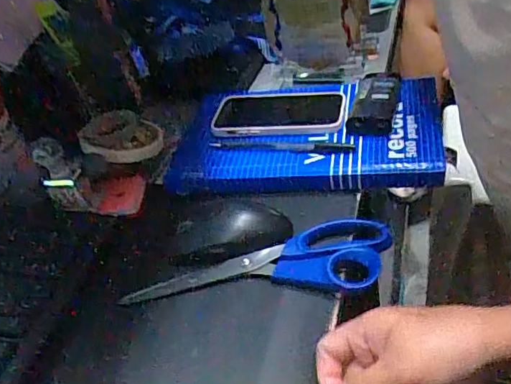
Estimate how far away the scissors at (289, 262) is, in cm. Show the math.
Opposite edges: (124, 296), (376, 283)
Actual size across the line of sight ~ 21.7 cm
Size in the image = sqrt((376 - 124)**2 + (296 - 283)**2) = 252 px
Focal length ~ 500 px
Distance = focal length * actual size / size in the image = 500 * 21.7 / 252 = 43.1 cm
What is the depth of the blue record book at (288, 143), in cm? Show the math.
Opposite edges: (170, 159), (445, 150)
Actual size across the line of sight ~ 29.6 cm
Size in the image = sqrt((445 - 170)**2 + (159 - 150)**2) = 275 px
Distance = focal length * actual size / size in the image = 500 * 29.6 / 275 = 53.8 cm
